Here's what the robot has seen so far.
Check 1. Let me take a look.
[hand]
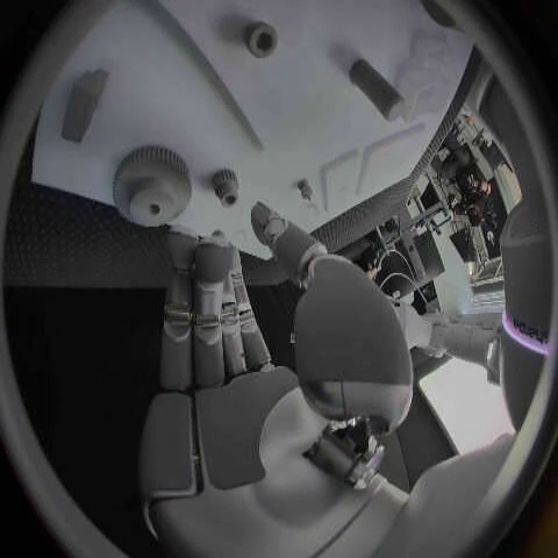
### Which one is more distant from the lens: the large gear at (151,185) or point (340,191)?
point (340,191)

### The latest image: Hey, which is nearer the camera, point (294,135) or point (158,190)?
point (158,190)

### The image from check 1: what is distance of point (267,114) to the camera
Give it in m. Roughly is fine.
0.08

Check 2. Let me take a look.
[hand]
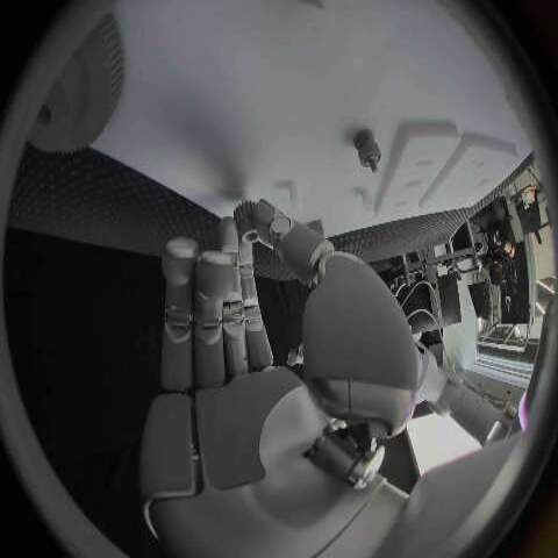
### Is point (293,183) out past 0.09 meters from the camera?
Yes.

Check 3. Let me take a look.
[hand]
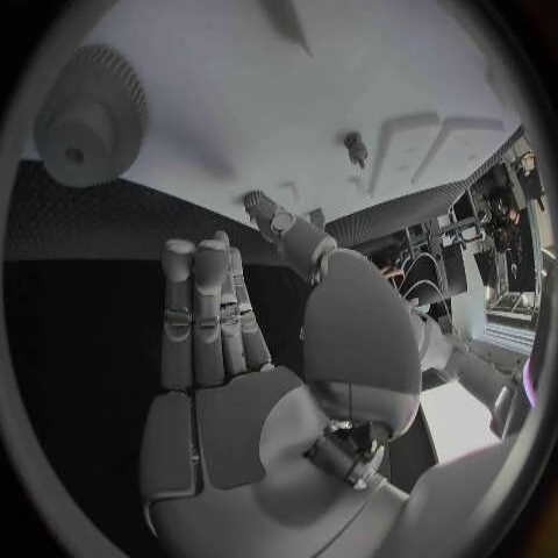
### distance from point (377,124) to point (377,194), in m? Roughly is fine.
0.13

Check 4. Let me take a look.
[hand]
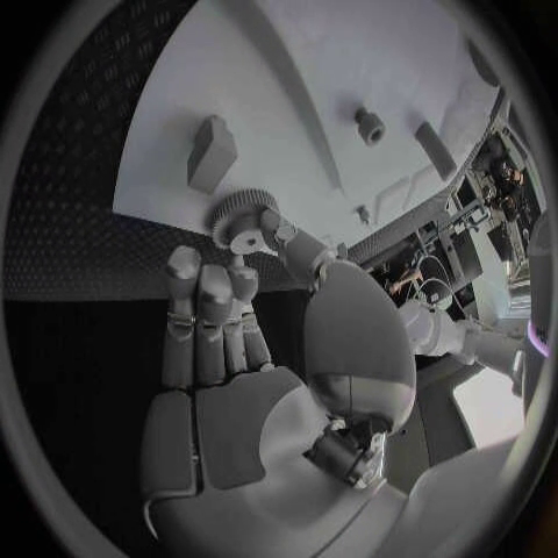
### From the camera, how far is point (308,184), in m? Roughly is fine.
0.12

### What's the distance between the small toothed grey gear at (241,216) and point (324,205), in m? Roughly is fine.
0.10

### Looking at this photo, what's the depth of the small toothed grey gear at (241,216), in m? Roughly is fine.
0.11

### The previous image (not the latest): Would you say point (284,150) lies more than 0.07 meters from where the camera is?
Yes.

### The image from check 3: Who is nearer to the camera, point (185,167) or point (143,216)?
point (185,167)

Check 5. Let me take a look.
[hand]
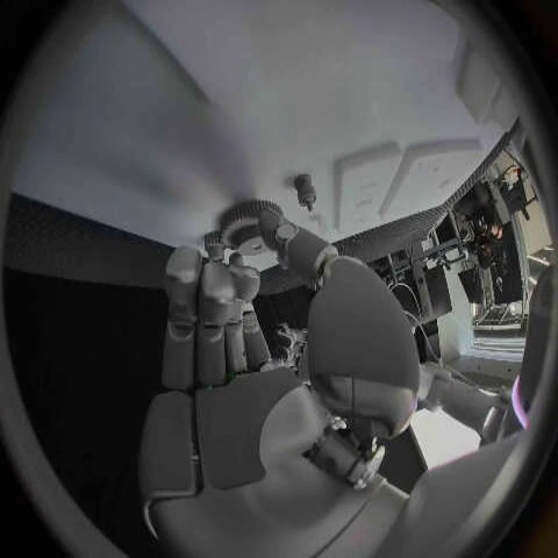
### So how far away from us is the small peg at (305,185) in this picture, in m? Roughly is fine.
0.10

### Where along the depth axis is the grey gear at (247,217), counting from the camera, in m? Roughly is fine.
0.12

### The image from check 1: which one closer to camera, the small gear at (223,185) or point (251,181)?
small gear at (223,185)

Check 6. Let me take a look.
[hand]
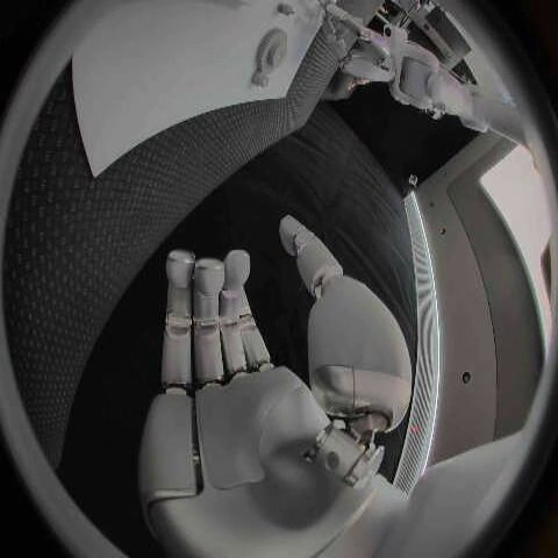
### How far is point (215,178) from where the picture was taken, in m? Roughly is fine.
0.28

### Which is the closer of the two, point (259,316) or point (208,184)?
point (208,184)

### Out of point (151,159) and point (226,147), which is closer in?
point (151,159)

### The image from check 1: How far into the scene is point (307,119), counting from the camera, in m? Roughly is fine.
0.10

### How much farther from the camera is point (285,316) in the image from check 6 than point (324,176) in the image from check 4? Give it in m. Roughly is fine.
0.49

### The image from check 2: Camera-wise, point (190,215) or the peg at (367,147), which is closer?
peg at (367,147)

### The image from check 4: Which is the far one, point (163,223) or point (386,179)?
point (386,179)

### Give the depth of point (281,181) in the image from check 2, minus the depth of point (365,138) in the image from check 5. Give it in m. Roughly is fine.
0.04

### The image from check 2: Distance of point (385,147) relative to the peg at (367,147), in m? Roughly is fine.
0.03

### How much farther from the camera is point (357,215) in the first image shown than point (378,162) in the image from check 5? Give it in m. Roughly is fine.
0.28

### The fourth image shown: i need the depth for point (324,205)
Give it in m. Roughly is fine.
0.16

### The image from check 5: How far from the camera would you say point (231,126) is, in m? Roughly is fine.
0.06

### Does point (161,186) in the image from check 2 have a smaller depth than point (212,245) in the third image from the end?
Yes.

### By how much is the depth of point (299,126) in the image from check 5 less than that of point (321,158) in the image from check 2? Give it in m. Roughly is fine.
0.03

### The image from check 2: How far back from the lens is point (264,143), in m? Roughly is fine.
0.08

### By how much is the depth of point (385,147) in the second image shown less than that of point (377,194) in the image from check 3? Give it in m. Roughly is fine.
0.10

